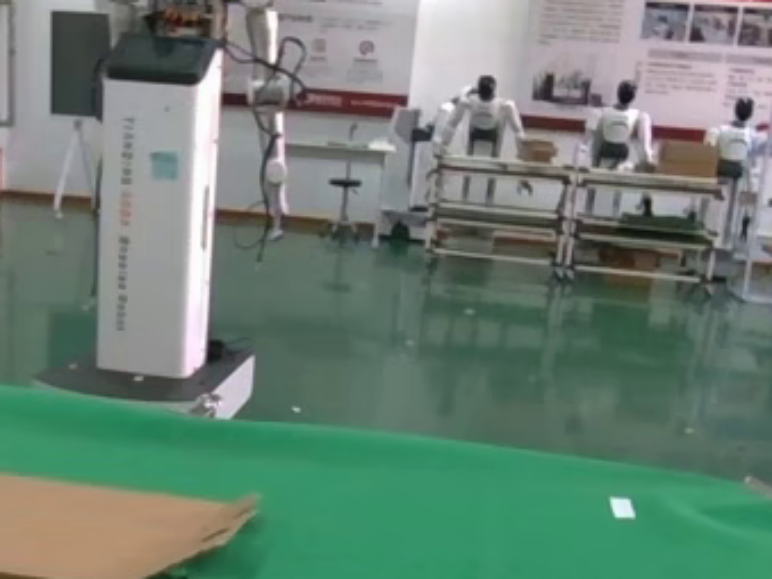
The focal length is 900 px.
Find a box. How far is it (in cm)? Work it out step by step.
Position in the image: (682, 160)
Edges: (658, 156), (715, 161)
Size in pixels = √((715 - 658)² + (161 - 156)²) = 57 px
Real size ≈ 37.3 cm
Depth = focal length · real size / size in pixels = 900 · 37.3 / 57 = 588.9 cm
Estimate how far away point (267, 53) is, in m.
2.634
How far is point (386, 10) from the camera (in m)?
6.511
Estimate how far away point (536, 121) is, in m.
6.600
